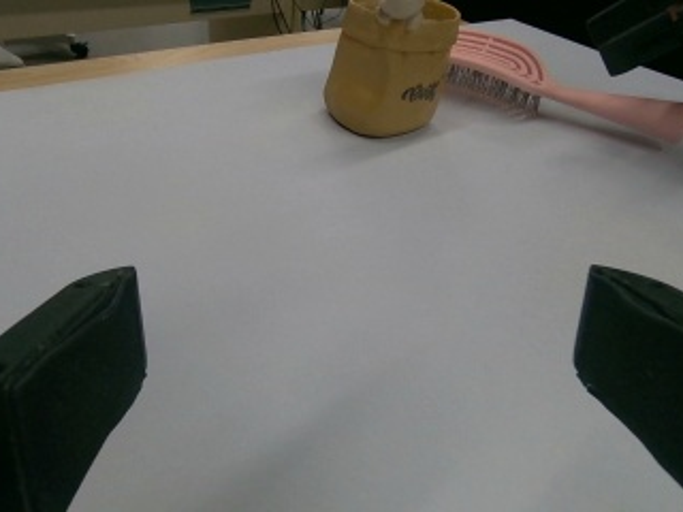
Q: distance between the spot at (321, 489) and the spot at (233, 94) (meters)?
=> 0.297
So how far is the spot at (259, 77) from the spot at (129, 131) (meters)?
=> 0.135
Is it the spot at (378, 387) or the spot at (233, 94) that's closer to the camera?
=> spot at (378, 387)
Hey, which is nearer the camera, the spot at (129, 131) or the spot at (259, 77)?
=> spot at (129, 131)
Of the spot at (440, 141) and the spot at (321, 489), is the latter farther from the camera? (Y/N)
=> N.
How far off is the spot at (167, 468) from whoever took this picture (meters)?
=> 0.141
